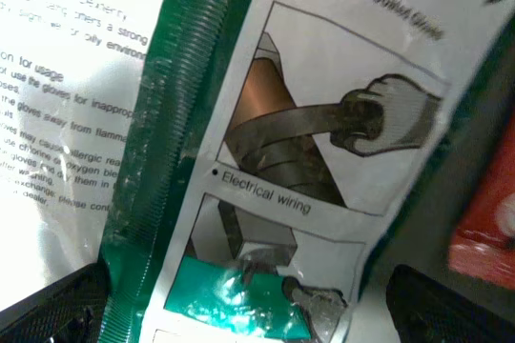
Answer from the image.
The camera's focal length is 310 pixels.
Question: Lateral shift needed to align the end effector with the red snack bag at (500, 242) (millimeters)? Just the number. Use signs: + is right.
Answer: +73

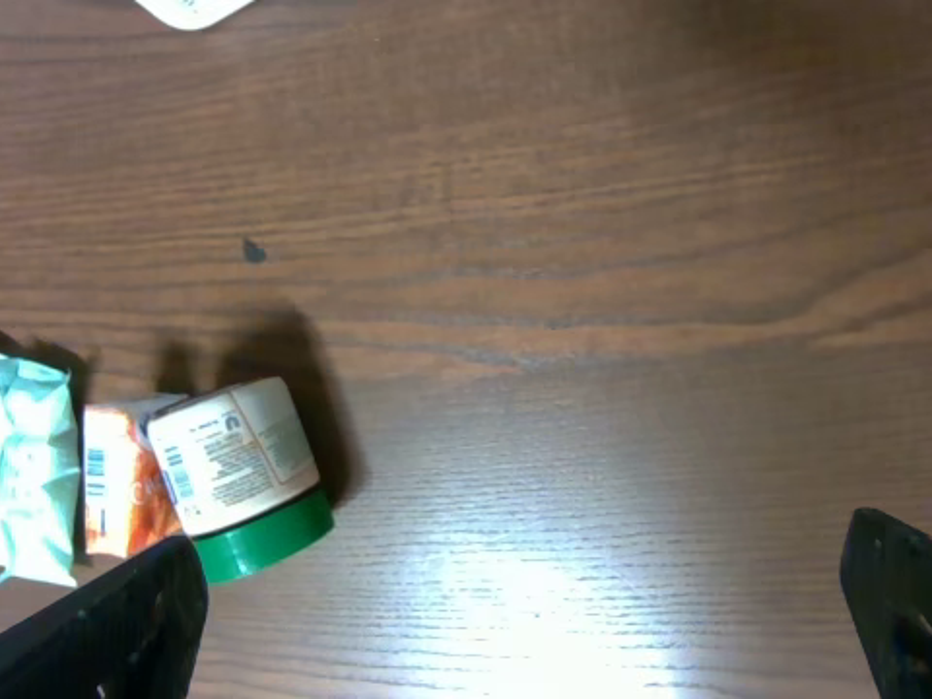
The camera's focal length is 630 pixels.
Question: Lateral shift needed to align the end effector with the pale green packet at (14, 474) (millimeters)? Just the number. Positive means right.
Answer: -274

